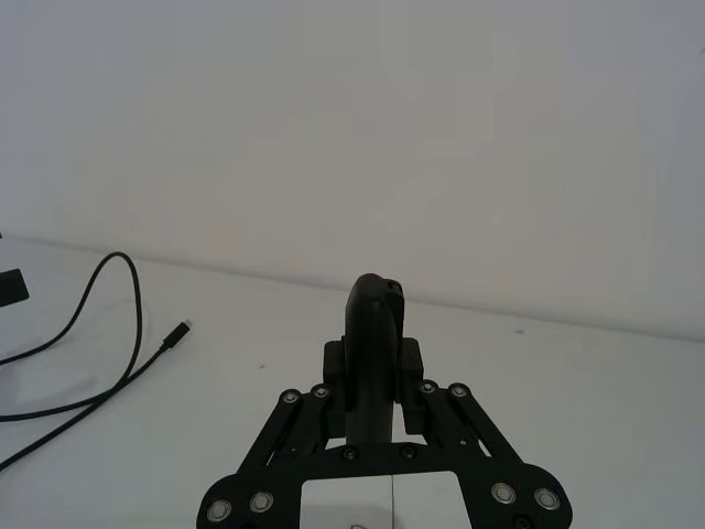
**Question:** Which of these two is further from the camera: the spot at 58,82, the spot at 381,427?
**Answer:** spot at 58,82

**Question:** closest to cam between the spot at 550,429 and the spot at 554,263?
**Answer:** spot at 550,429

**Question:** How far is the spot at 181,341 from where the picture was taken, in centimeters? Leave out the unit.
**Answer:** 47.3

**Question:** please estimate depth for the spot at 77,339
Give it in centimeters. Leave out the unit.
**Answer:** 46.9

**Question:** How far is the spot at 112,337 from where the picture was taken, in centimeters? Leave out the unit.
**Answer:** 47.5

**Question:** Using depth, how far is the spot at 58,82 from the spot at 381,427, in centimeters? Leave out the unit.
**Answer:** 60.0

